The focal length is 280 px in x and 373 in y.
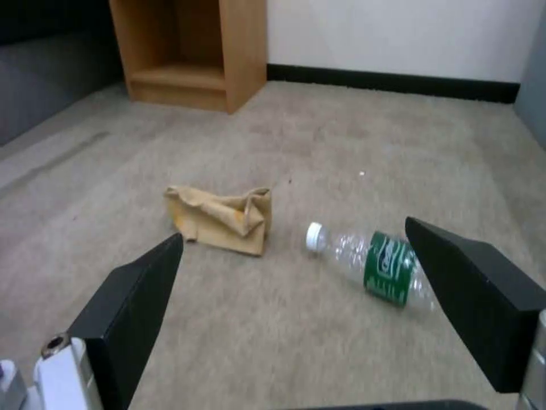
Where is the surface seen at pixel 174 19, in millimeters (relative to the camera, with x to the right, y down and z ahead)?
(-384, -536, 1097)

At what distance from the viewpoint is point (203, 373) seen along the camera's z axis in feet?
1.007

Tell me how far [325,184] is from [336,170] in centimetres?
5.6

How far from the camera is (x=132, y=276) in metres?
0.093

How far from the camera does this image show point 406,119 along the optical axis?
2.624ft

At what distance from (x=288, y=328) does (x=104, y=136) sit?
67.7cm

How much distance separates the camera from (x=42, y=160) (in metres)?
0.667

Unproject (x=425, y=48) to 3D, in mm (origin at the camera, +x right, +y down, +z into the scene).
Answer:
(488, -369, 896)

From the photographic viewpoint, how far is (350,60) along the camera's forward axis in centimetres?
98.5

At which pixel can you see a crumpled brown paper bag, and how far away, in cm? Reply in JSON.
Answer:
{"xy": [219, 219], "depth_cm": 43.1}

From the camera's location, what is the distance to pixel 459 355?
314 mm

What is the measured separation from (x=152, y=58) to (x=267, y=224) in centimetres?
83.2

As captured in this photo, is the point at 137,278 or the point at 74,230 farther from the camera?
the point at 74,230

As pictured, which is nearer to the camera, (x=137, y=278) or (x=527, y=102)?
(x=137, y=278)

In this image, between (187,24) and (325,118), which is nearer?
(325,118)

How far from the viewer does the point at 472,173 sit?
58.8 centimetres

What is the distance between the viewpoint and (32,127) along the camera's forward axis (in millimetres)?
811

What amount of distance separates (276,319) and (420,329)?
17.4 cm

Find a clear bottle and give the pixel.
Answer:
(375,264)
